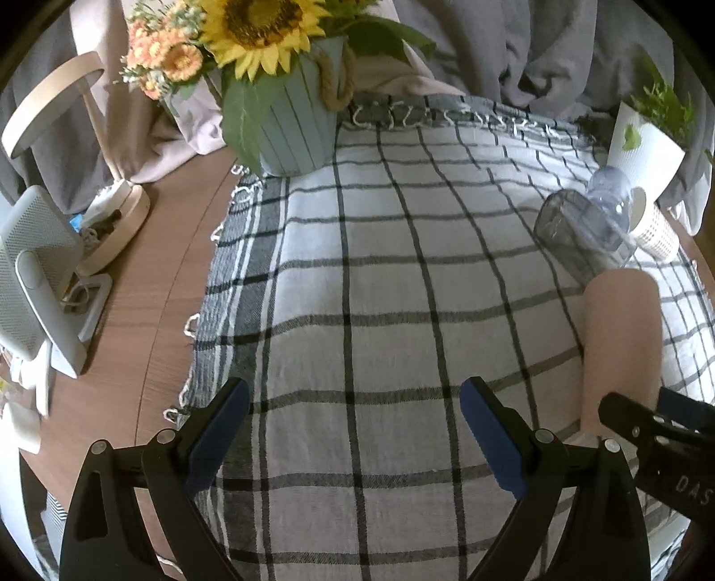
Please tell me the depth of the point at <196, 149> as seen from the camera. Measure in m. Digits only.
0.388
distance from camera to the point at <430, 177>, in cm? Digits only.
27.6
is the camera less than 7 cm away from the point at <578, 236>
no
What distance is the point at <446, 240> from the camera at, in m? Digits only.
0.224
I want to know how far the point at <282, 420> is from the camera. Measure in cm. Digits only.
16.0
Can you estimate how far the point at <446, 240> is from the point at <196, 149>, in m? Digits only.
0.468
